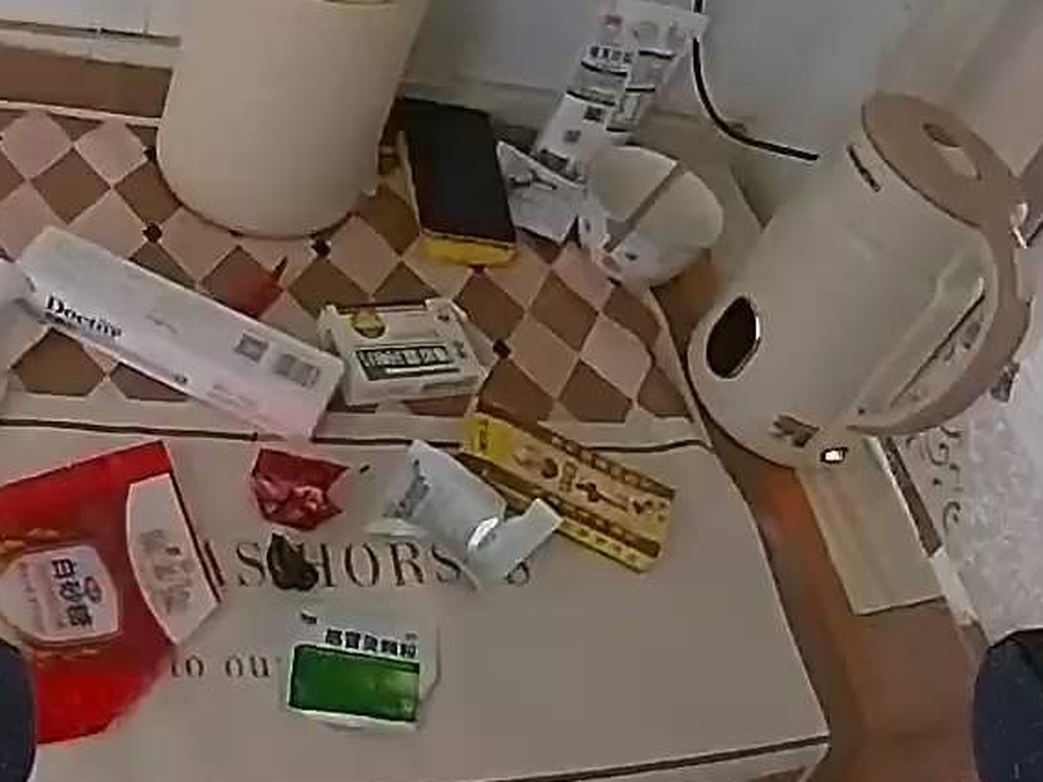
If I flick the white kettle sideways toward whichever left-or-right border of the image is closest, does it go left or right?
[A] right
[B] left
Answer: A
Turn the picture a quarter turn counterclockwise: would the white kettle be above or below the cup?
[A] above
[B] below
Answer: A
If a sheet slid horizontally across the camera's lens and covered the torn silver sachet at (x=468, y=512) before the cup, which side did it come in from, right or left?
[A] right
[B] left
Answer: B
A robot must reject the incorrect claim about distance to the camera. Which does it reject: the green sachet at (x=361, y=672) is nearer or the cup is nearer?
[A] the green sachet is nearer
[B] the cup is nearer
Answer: B
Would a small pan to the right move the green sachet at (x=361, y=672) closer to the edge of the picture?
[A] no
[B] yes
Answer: B
